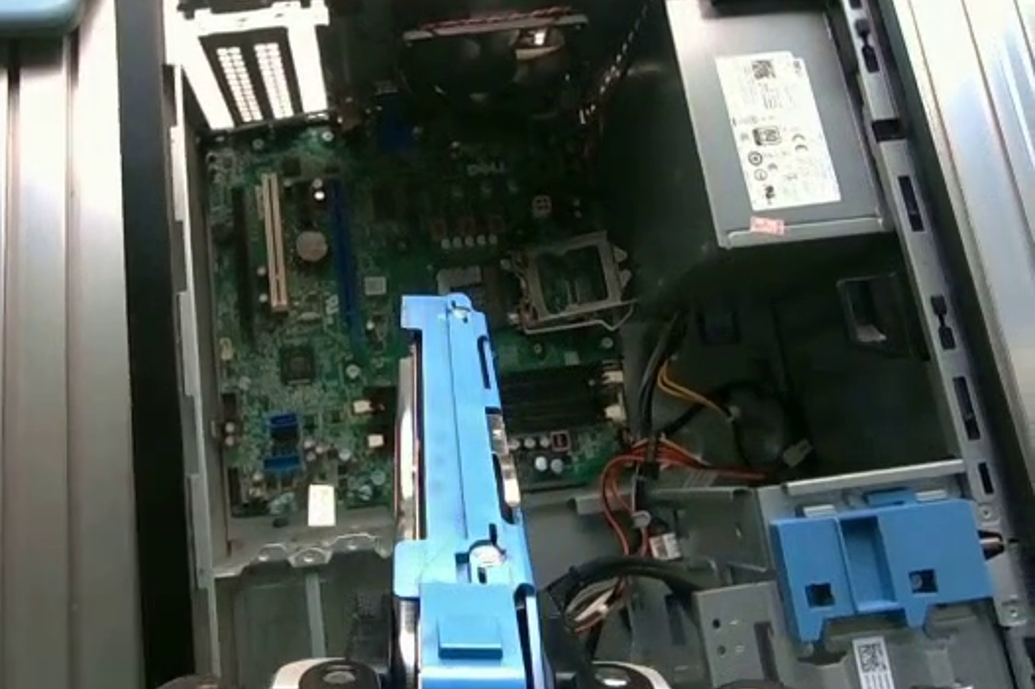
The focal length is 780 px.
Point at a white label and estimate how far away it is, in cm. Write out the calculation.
Position in the image: (788, 169)
Endpoints: (759, 55), (797, 206)
Span in pixels = sqrt((797 - 759)^2 + (206 - 55)^2) = 156 px
True span ≈ 7.6 cm
Depth = focal length * true span / span in pixels = 780 * 7.6 / 156 = 38.0 cm
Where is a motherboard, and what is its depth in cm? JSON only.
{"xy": [330, 224], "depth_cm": 49.2}
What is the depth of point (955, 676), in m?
0.304
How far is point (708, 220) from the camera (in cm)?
35.5
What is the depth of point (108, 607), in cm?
45.7
